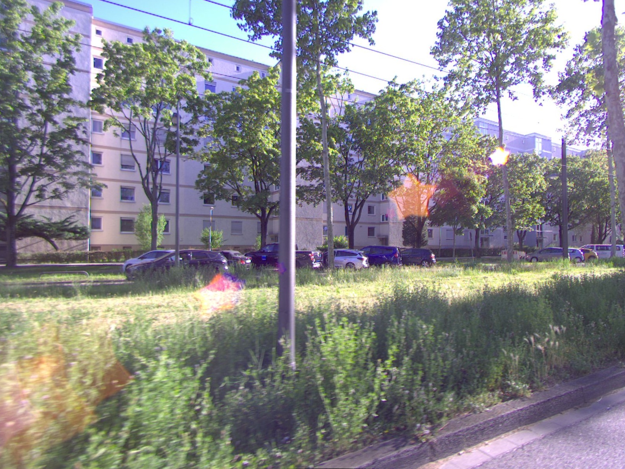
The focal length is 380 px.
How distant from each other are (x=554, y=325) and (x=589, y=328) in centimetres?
44

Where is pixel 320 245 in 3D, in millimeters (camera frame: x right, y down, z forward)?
(907, 1031, 38533)

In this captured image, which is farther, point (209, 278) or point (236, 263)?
point (236, 263)

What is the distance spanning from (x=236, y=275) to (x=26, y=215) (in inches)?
920

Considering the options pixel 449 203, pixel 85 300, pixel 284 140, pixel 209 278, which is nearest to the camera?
pixel 284 140

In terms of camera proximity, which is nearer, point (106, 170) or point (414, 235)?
point (106, 170)

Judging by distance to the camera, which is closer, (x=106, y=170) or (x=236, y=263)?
(x=236, y=263)

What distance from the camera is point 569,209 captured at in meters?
47.9

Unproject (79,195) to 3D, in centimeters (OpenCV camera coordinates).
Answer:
(-1913, -310, 3297)

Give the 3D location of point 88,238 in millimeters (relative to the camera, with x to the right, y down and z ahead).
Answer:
(-19461, 324, 34769)

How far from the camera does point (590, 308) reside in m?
5.46

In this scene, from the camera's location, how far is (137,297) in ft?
32.1

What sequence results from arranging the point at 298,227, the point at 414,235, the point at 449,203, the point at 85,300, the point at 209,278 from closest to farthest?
1. the point at 85,300
2. the point at 209,278
3. the point at 449,203
4. the point at 298,227
5. the point at 414,235

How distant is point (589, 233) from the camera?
67.0 metres

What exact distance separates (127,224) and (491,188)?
3553 centimetres

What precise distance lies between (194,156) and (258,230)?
8.63m

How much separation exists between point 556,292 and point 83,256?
3151 centimetres

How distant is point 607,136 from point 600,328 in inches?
128

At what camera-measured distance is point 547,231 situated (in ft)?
219

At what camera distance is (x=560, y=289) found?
8123 millimetres

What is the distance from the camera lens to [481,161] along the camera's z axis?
39496mm

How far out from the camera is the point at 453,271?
16.2m

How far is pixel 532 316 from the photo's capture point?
15.8 feet
